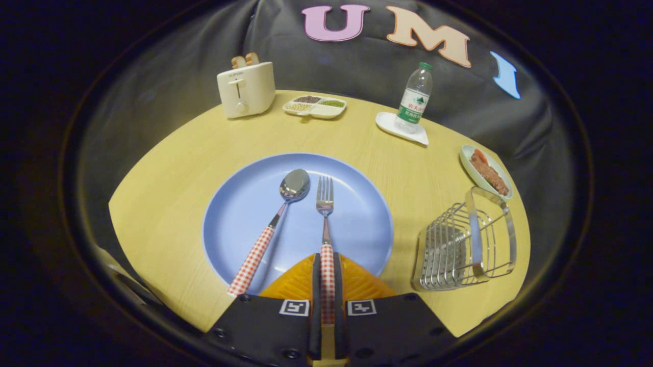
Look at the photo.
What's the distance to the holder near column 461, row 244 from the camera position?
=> roughly 17.2 centimetres
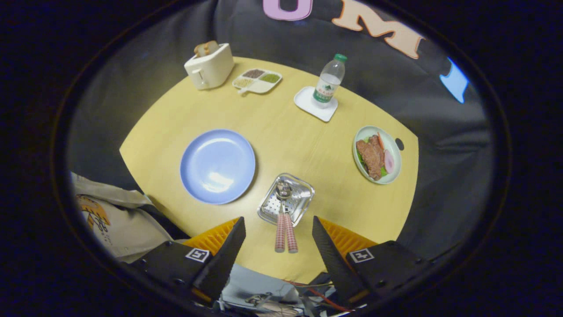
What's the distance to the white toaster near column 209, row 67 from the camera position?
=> roughly 31.7 centimetres
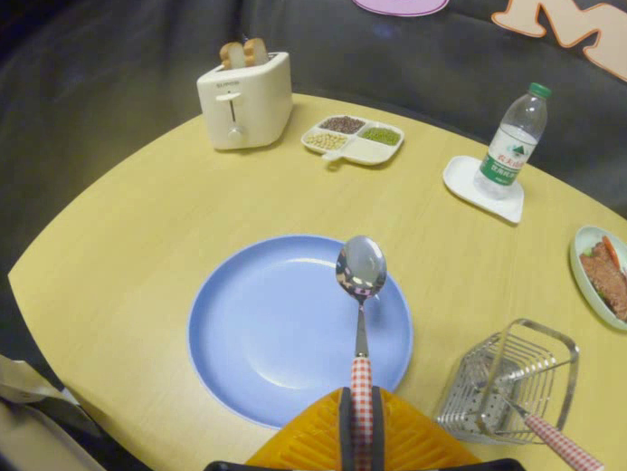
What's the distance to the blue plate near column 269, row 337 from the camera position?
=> roughly 26.8 centimetres
